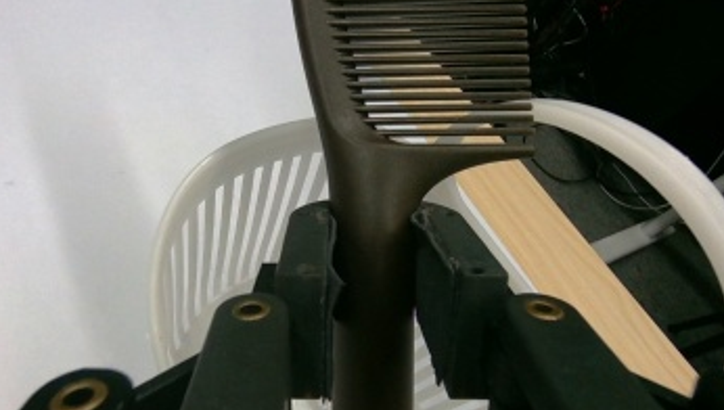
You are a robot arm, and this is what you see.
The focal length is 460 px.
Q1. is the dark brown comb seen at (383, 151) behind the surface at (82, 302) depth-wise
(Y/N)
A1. N

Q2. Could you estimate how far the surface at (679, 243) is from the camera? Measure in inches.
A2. 57.6

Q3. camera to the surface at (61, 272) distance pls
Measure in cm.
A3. 17.0

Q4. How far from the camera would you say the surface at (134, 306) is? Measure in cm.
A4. 17.3

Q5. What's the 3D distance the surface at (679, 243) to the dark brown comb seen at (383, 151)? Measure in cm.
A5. 169.8

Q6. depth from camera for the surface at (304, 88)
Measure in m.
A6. 0.289

